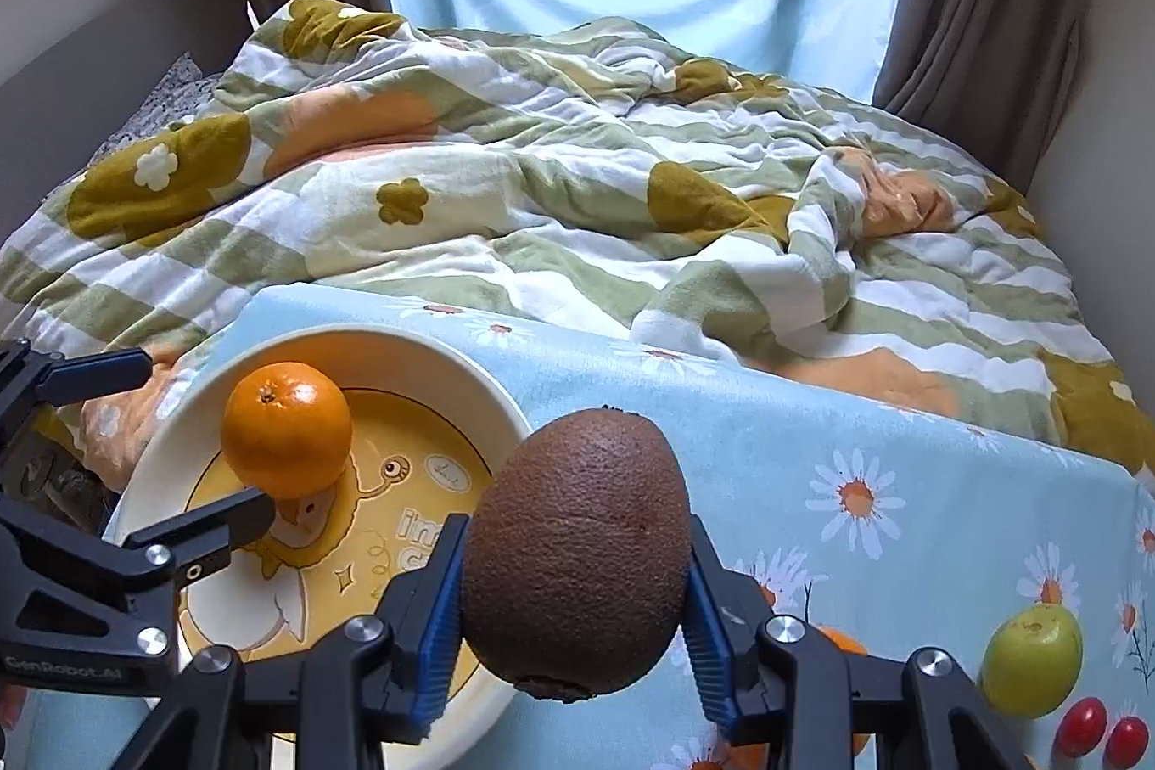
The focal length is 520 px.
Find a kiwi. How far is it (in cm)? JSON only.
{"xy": [579, 533], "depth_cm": 9.1}
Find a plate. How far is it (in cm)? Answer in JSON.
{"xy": [438, 426], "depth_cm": 22.7}
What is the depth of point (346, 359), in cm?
22.7
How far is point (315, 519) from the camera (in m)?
0.202
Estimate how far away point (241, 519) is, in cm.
13.1
